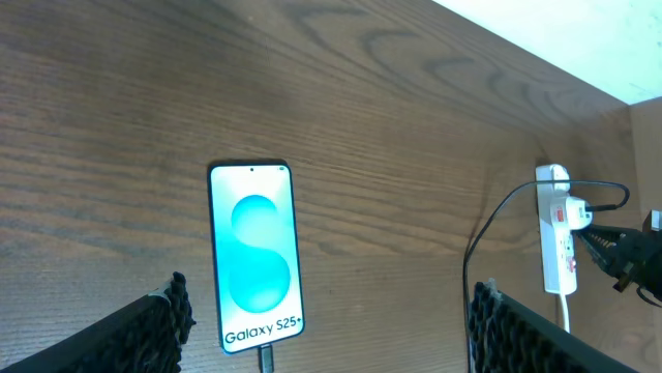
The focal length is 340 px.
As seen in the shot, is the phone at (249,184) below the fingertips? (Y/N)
N.
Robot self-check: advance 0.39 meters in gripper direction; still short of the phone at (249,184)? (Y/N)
N.
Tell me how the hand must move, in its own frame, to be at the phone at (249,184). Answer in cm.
Left: 7.4 centimeters, down: 5.7 centimeters, forward: 19.8 centimeters.
